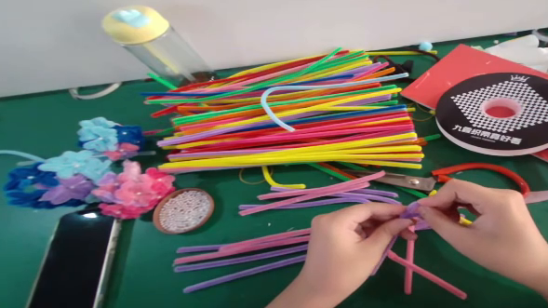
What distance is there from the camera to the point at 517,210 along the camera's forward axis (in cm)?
16.9

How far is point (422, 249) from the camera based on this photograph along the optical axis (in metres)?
0.270

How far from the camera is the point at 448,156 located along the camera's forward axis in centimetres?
31.6

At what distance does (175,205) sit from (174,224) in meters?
0.031

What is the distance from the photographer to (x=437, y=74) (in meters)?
0.362

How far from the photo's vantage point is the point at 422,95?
14.06 inches

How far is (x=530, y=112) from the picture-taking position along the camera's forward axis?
0.863 feet

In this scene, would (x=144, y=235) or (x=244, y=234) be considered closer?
(x=244, y=234)

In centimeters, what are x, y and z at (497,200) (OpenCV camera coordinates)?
(15.2, 4.4, 17.1)

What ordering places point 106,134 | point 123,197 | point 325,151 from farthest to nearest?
1. point 106,134
2. point 123,197
3. point 325,151

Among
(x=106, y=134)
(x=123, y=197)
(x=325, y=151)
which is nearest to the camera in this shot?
(x=325, y=151)

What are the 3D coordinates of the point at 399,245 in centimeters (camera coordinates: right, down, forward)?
(12.5, 12.3, 27.8)

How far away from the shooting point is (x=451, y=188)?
0.642ft

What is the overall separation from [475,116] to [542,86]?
0.094 m

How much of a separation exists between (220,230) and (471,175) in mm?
307

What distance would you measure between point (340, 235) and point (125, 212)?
10.85 inches

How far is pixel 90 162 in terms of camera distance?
436 millimetres

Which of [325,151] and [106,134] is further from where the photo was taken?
[106,134]

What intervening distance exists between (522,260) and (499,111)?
0.246m

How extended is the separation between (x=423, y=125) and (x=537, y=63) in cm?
21.3

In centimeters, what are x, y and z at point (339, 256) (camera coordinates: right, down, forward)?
(5.0, 10.1, 21.9)

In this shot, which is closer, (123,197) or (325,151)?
(325,151)

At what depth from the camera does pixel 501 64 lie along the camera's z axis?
1.105ft
